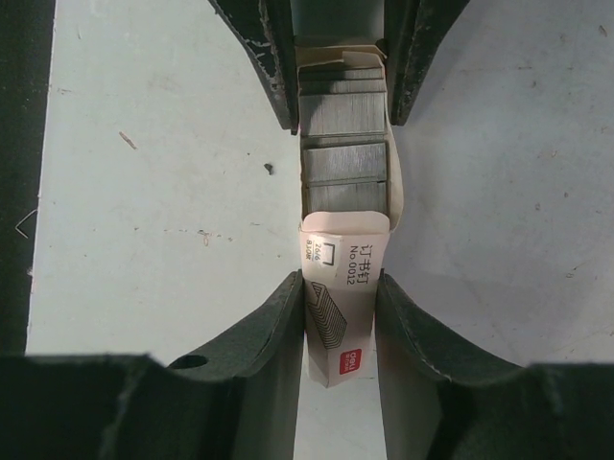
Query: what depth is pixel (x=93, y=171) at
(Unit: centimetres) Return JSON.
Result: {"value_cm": 14.3}
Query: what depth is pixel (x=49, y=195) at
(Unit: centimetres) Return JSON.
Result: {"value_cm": 14.7}
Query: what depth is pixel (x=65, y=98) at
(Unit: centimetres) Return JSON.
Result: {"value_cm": 13.5}
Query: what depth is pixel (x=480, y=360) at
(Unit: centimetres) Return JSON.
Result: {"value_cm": 6.9}
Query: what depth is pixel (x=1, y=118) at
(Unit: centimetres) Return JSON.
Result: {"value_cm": 15.4}
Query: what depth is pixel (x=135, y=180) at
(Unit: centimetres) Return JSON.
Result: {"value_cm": 14.4}
